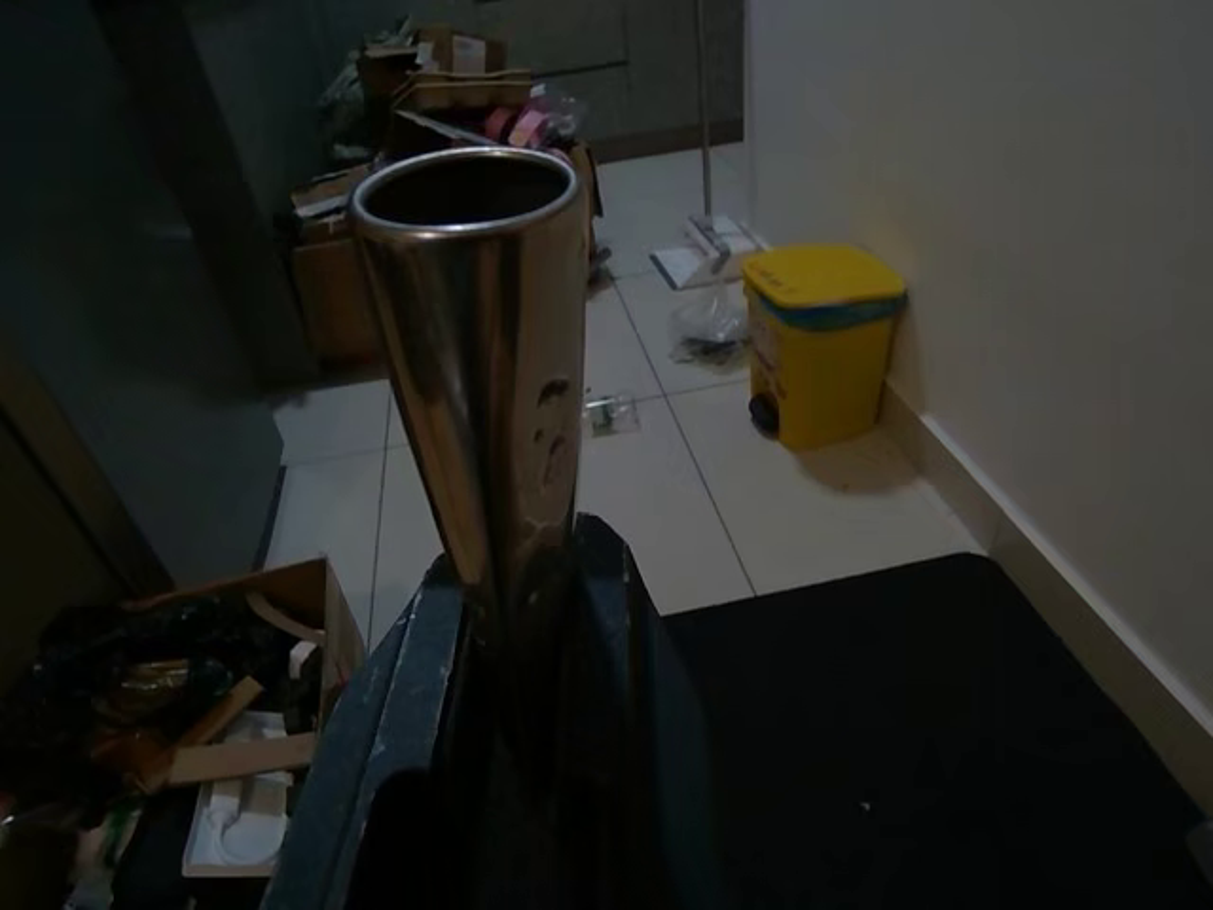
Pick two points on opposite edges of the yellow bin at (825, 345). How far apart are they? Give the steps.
True size ≈ 22.0 cm
Edge pixels: (751, 349), (889, 342)
Size in the image = sqrt((889 - 751)^2 + (349 - 342)^2) = 138 px
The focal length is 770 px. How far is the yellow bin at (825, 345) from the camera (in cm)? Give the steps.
Depth = focal length * true size / size in the image = 770 * 22.0 / 138 = 122.8 cm
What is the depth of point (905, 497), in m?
1.174
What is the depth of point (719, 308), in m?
1.514
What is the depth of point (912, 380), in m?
1.200
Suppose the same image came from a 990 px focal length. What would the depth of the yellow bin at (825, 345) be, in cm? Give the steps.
Depth = focal length * true size / size in the image = 990 * 22.0 / 138 = 157.8 cm
